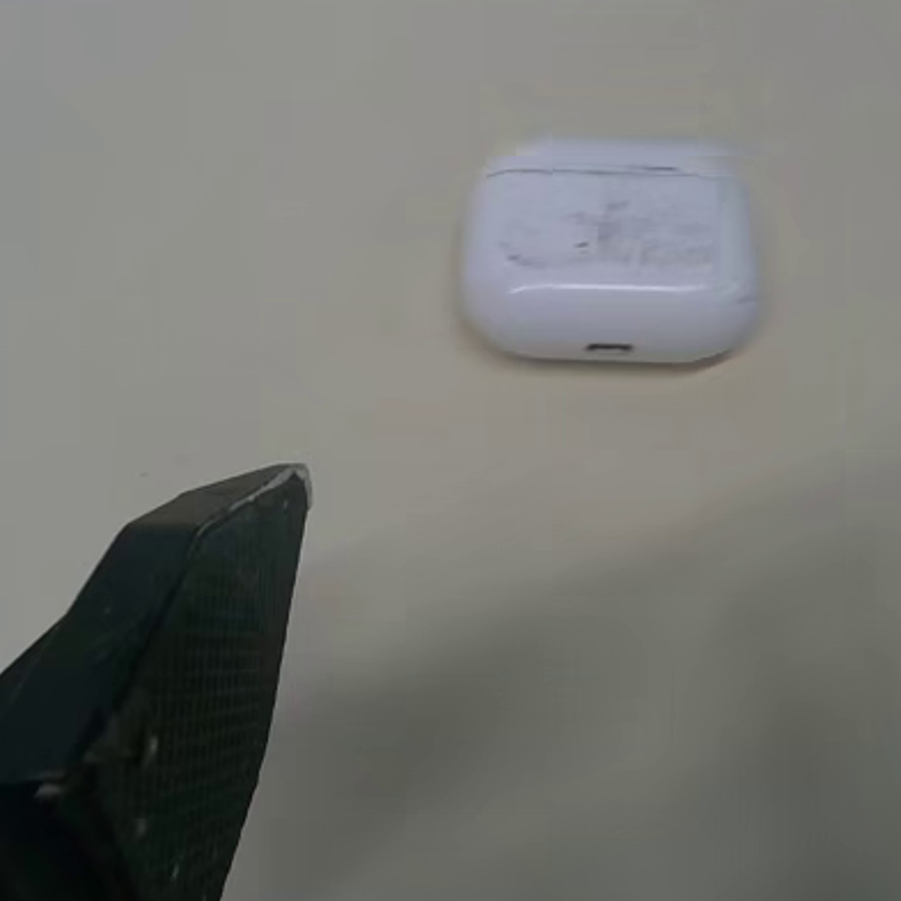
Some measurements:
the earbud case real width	4.8cm
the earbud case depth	14.1cm
